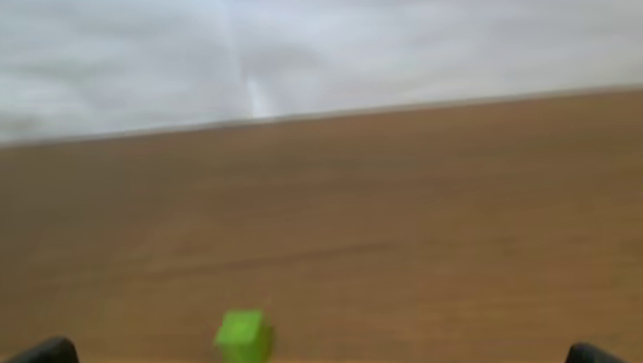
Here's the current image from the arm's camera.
point-to-point distance pixel (x=25, y=83)–pixel (x=325, y=34) (cm)	42.8
point-to-point distance pixel (x=537, y=54)–pixel (x=256, y=64) (cm)	32.9
depth of pixel (x=204, y=125) (cm)	68.6
pixel (x=537, y=54) distance from lens (cm)	57.4
pixel (x=256, y=64) z distance from camera (cm)	63.0
depth at pixel (x=325, y=34) (cm)	59.7
